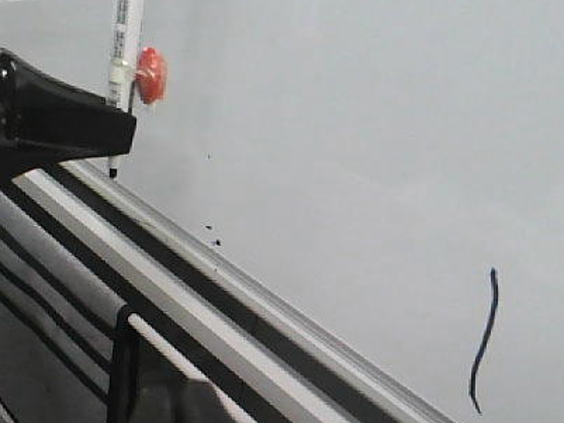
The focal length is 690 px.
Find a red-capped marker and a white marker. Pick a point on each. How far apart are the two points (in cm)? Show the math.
Red-capped marker: pixel (152, 62), depth ~ 34.6 cm
White marker: pixel (117, 90), depth ~ 35.4 cm
Offset in the image plane ~ 2.2 cm
Depth offset = 35.4 - 34.6 = 0.8 cm
Straight-line distance = sqrt(offset in the image plane**2 + depth offset**2) = sqrt(2.2**2 + 0.8**2) = 2.3 cm
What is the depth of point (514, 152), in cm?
28.1
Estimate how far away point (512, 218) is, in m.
0.288
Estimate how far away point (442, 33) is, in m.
0.291
